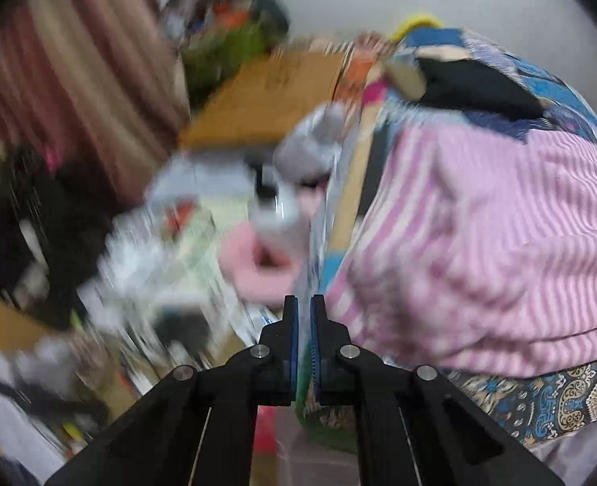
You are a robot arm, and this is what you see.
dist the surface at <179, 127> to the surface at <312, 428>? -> Approx. 1583 millimeters
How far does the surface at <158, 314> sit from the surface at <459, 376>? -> Approx. 369 millimeters
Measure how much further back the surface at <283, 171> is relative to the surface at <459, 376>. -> Approx. 315 millimeters
